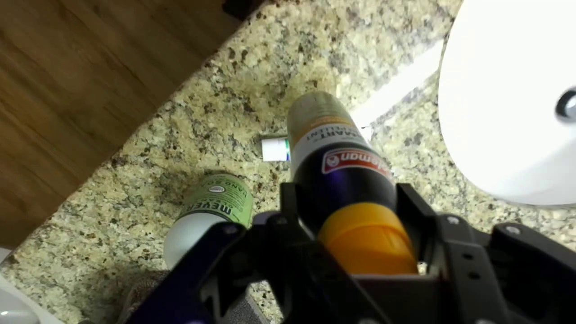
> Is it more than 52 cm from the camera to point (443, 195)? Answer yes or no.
No.
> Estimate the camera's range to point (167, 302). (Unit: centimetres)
The depth is 8.4 cm.
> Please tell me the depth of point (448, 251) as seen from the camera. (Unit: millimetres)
98 mm, roughly.
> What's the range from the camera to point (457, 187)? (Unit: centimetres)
Point (457, 187) sits about 37.9 cm away.
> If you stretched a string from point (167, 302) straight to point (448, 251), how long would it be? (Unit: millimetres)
Estimated: 80 mm.
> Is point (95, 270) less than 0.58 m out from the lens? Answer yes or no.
Yes.
